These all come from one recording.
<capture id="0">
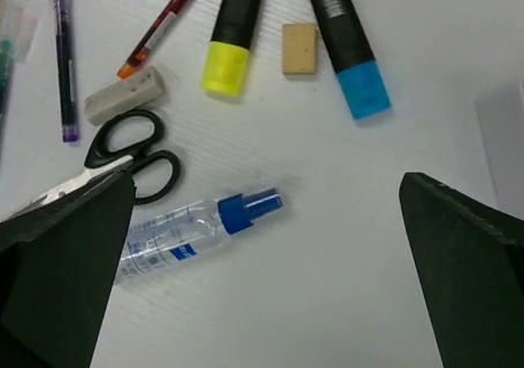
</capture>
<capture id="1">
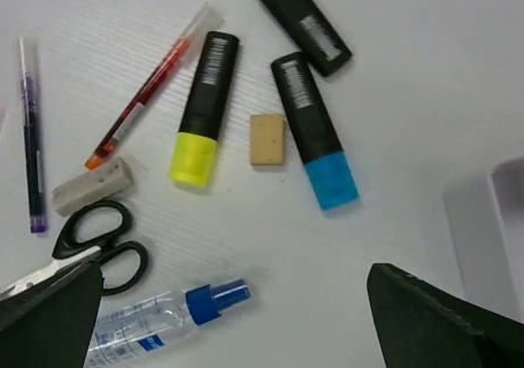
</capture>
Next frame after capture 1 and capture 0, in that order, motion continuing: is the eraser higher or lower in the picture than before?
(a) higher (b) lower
(a) higher
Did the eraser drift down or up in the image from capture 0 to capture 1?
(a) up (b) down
(b) down
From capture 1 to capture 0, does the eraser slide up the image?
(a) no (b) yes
(b) yes
